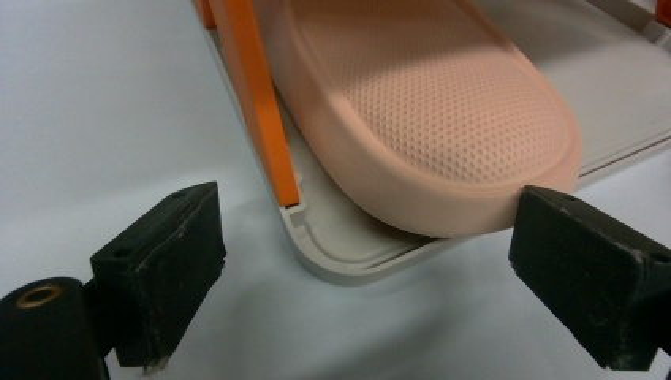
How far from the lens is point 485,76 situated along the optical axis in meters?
0.112

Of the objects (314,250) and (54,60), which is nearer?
(314,250)

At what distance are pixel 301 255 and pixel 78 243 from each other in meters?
0.076

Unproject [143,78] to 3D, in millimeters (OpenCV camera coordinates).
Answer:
(-89, -52, 159)

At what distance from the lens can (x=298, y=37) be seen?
120 mm

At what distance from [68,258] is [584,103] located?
220 millimetres

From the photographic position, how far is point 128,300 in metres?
0.061

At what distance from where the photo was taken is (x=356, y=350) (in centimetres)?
10.0

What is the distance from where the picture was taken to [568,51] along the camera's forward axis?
18.4cm

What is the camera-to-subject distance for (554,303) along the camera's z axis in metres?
0.080

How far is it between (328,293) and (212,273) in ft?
0.118

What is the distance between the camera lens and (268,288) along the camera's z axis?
109 mm

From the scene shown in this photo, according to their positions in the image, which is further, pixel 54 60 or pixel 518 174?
pixel 54 60

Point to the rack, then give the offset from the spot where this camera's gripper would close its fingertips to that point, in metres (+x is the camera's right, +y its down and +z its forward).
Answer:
(352, 233), offset (-0.004, 0.008, 0.004)

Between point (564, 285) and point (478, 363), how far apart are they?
0.039m

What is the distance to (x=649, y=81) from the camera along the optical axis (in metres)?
0.173

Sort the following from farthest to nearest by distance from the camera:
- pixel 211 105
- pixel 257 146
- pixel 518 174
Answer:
pixel 211 105 → pixel 257 146 → pixel 518 174

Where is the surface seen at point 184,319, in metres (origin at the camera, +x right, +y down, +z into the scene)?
(-0.033, 0.029, 0.076)
